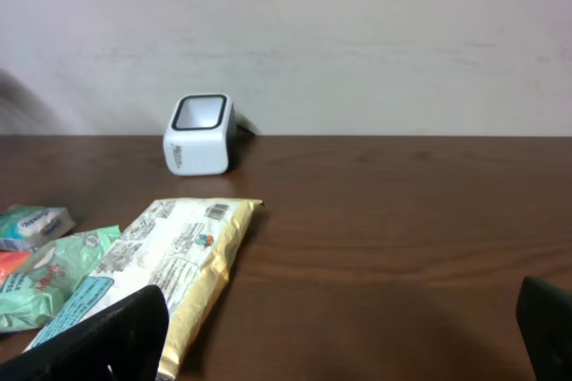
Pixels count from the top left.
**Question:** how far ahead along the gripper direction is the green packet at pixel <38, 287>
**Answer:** About 5.6 in

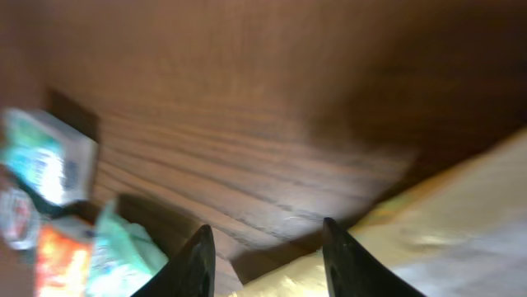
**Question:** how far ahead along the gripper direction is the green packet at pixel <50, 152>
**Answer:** About 3.8 in

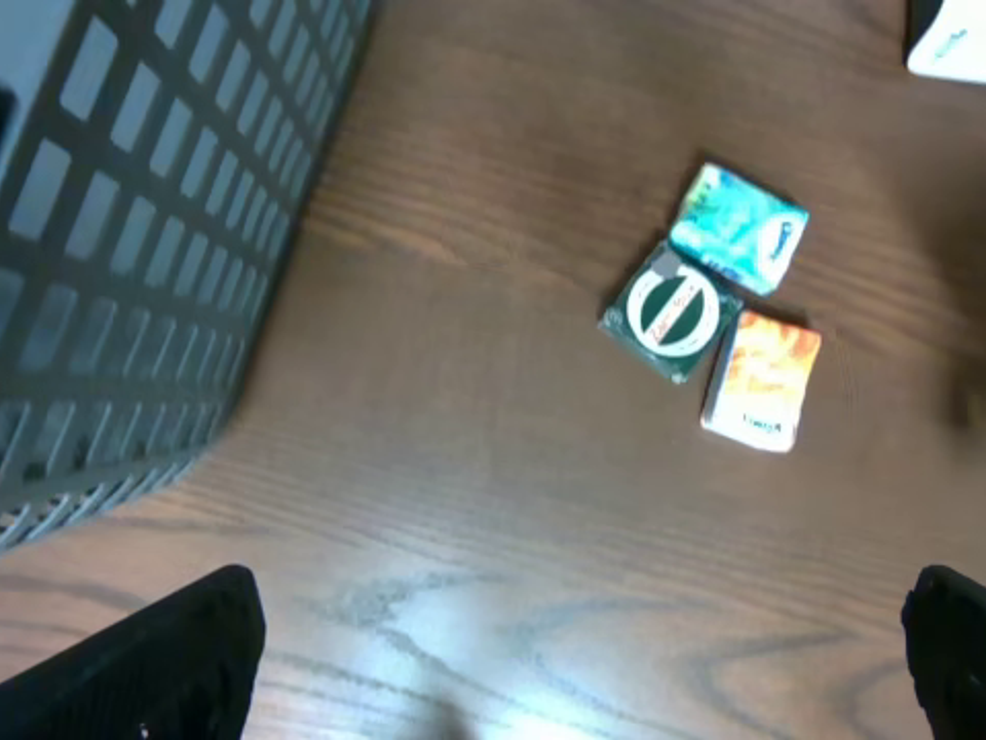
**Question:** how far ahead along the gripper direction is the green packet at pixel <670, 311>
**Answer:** About 12.0 in

